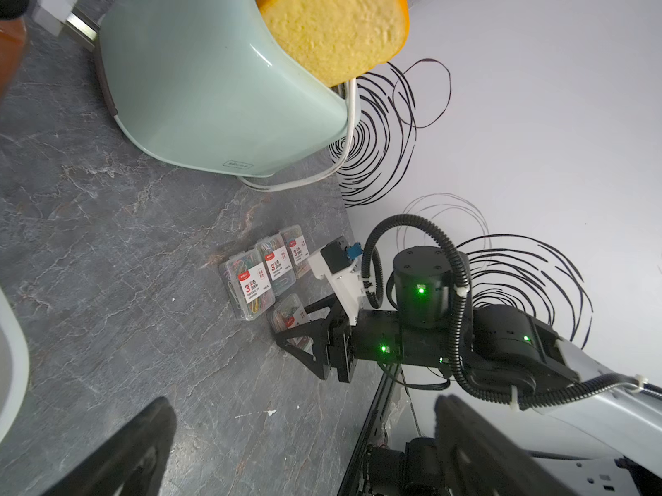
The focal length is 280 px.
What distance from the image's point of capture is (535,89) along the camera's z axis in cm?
54.8

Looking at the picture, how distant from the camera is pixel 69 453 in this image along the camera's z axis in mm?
168

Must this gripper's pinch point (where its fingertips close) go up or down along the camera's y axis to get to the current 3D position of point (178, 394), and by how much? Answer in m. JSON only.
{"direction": "down", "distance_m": 0.074}

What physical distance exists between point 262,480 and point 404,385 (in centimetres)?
50.8

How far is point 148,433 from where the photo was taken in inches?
2.93

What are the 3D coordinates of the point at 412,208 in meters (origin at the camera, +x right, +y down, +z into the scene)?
(0.186, -0.085, 0.672)

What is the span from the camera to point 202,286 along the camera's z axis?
0.28 meters

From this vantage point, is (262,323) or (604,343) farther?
(604,343)

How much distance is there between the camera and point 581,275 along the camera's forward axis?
584 mm

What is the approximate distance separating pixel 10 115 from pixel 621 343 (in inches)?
36.04

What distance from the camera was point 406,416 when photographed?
2.411ft

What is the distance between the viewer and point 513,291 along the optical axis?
63.2cm

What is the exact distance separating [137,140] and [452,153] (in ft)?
1.91

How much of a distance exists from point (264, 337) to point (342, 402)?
0.720 ft

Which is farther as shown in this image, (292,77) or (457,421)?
(292,77)

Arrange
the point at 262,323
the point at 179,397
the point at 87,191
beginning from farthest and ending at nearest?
the point at 262,323 > the point at 179,397 > the point at 87,191

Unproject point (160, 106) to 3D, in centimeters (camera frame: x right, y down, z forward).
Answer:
(-13.5, -10.5, 20.7)

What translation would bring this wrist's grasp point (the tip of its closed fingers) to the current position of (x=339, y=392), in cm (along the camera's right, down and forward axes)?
(2.2, 18.2, 38.6)

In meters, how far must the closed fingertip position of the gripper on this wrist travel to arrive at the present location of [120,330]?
0.20

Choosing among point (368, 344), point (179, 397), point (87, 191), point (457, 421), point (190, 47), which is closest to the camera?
point (457, 421)

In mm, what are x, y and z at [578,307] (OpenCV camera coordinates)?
(483, 110, 597)

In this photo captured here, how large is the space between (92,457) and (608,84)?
750 mm

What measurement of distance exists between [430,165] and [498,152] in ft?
0.41

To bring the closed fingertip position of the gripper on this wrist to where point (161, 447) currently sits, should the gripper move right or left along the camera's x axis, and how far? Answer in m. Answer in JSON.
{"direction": "left", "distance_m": 0.044}

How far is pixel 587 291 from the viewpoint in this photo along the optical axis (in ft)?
1.92

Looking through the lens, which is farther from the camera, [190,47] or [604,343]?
[604,343]

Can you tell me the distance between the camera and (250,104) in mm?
218
